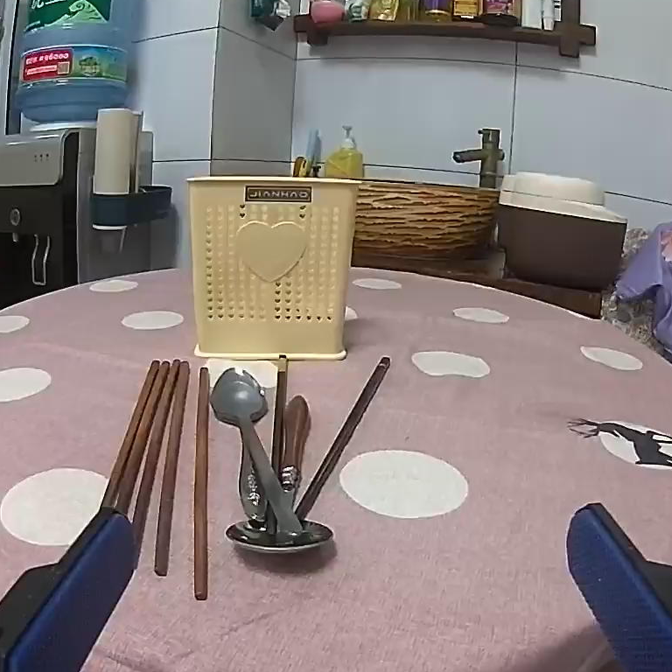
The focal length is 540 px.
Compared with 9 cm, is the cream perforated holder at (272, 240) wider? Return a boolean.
True
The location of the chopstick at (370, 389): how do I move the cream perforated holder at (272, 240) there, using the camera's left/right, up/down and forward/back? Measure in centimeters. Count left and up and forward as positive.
-7.8, -11.9, -2.1
